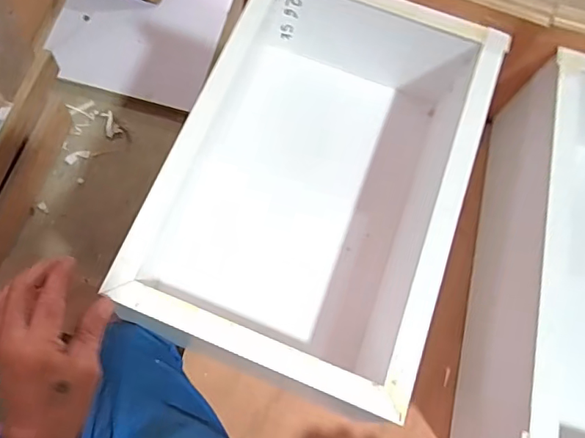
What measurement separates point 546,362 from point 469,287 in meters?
0.131

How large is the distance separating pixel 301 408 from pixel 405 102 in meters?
0.386

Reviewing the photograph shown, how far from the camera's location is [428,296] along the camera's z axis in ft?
1.551

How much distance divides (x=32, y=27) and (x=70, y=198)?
0.427m

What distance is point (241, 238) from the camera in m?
0.613

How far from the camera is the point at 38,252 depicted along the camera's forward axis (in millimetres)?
993

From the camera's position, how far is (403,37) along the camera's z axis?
621mm

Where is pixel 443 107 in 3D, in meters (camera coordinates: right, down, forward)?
(0.180, -0.136, 0.677)

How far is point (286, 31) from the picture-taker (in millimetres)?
658

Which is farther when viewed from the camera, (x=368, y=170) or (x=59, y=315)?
(x=368, y=170)

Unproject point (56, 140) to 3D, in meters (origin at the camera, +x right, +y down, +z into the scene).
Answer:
(-0.478, -0.159, 1.009)

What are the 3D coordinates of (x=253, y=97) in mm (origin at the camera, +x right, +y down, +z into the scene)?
(-52, -155, 676)

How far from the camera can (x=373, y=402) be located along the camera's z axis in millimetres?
436

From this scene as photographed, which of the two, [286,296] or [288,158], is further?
[288,158]

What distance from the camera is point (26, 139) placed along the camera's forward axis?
90.5 cm

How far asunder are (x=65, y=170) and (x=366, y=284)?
0.750 m

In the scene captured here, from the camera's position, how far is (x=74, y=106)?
3.626 ft

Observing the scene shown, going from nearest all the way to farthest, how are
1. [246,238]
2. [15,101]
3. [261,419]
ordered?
[261,419] → [246,238] → [15,101]

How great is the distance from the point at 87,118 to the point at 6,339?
2.771 ft

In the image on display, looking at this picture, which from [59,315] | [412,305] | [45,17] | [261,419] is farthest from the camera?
[45,17]

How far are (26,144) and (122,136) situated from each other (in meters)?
0.231

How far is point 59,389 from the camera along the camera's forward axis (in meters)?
0.353

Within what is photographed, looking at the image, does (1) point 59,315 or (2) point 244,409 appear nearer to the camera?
(1) point 59,315
